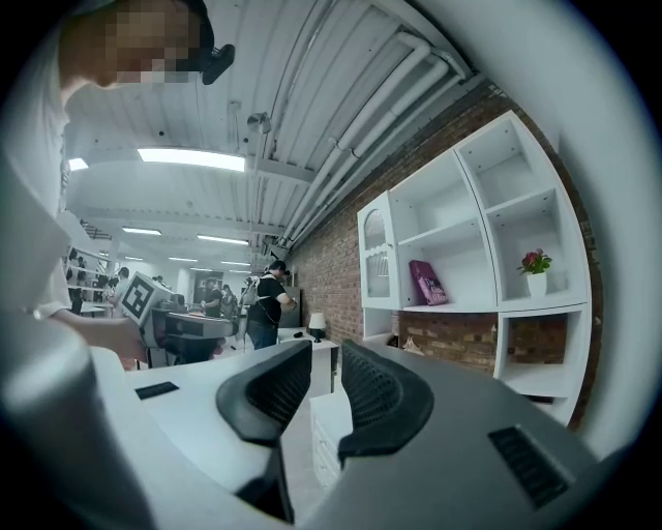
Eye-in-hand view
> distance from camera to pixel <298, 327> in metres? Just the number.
2.78
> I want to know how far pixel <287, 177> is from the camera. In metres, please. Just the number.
1.79
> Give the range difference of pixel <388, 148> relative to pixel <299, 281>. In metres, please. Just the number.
-2.13
